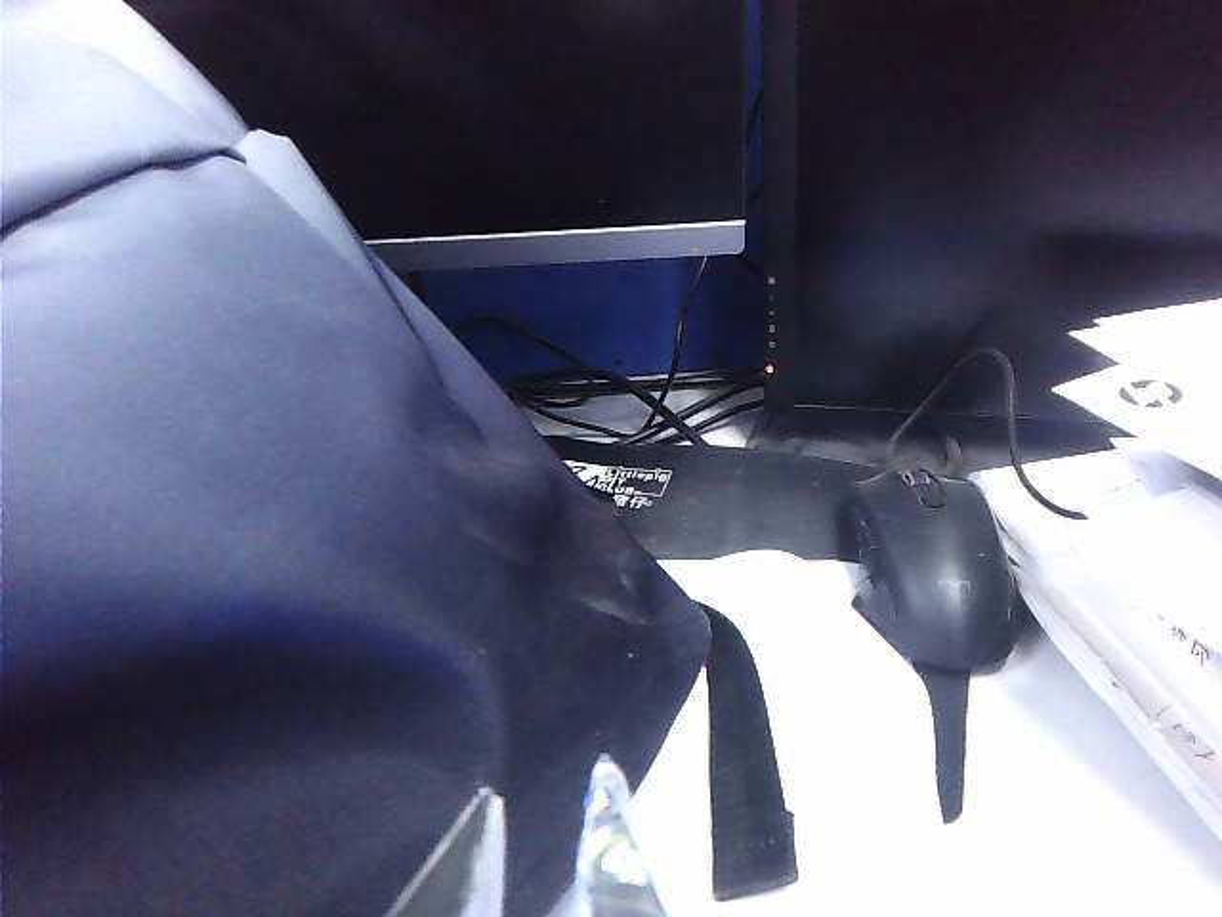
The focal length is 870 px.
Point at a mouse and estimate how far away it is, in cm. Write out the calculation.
Location: (940, 593)
Edges: (900, 653), (1018, 606)
Size in the image = √((1018 − 900)² + (653 − 606)²) = 127 px
Actual size ≈ 5.6 cm
Depth = focal length × actual size ÷ size in the image = 870 × 5.6 ÷ 127 = 38.4 cm
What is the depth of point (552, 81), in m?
0.412
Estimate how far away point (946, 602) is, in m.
0.357
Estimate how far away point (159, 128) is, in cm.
21.4
